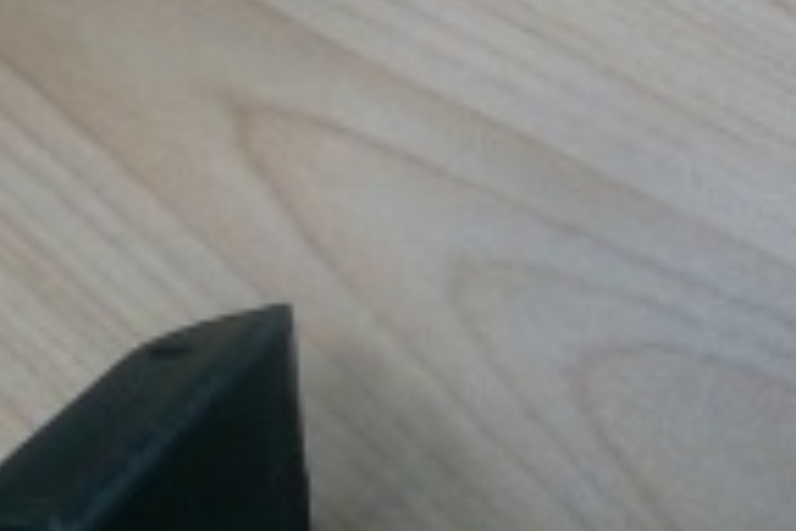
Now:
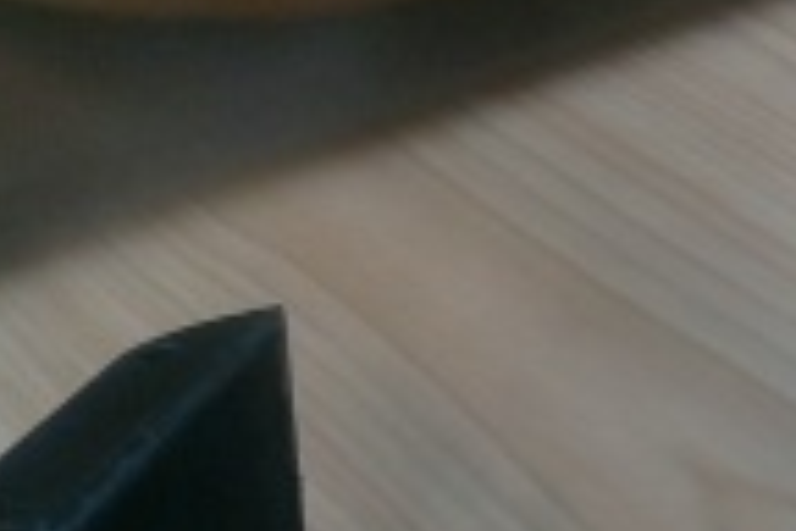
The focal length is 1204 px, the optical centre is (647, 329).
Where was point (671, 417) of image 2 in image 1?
[210, 57]
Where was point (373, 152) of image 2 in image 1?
out of view
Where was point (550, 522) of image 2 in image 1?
[83, 153]
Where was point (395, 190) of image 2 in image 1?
out of view
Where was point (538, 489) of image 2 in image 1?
[74, 126]
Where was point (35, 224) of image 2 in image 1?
out of view
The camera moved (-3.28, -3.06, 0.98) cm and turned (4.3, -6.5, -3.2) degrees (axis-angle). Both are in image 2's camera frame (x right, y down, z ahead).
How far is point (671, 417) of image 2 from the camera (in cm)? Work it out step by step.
Match in image 1: (210, 57)
Lens distortion: small
With the camera's turn undone = (210, 57) rotated by (-4.3, 6.5, 3.2) degrees = (377, 139)
Disparity in x = 377 - 671 = -294 px
Pixels from centre = 377 - 647 = -270 px
Depth = (focal length * move right - pixels from centre * move ahead) / disparity = (1204 * (-3.28) - (-270) * 0.98) / (-294) = (-3949.12 - (-264.6)) / (-294) = -3684.52 / (-294) = 12.5 cm
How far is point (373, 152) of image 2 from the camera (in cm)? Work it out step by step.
Match in image 1: out of view, so can't triangulate
Depth by eye ~ 14.7 cm
